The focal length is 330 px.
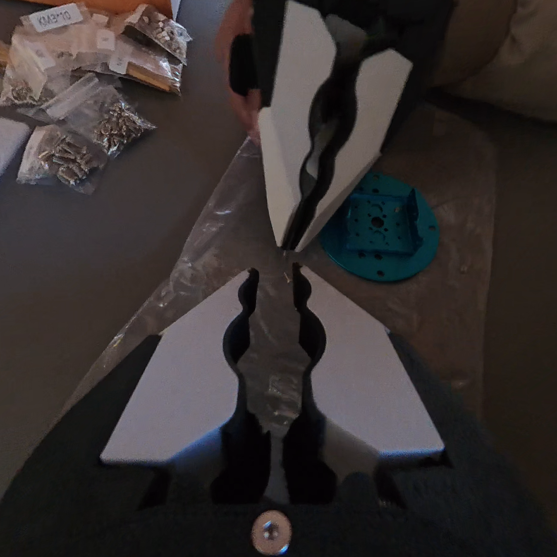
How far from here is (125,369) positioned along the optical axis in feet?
0.27

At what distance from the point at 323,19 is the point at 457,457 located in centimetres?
17.8

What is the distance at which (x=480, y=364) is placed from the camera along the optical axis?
18.0 cm

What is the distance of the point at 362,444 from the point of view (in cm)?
6.4

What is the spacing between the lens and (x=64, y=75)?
0.22m

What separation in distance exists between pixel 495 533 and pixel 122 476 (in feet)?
0.21

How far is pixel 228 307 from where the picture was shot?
106 mm

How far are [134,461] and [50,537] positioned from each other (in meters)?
0.01

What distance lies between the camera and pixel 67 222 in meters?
0.18

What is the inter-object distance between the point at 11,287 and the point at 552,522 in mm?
279

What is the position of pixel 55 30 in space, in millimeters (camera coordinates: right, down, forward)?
(-144, -158, 228)

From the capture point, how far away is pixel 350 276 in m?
0.19

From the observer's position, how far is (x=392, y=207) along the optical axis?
0.720 feet

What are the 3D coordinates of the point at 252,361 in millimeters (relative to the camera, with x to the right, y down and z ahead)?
(-13, 41, 161)

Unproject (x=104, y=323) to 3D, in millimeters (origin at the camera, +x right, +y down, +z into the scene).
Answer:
(-84, 22, 160)

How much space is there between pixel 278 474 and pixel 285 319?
0.07m

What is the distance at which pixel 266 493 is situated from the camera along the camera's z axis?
134mm
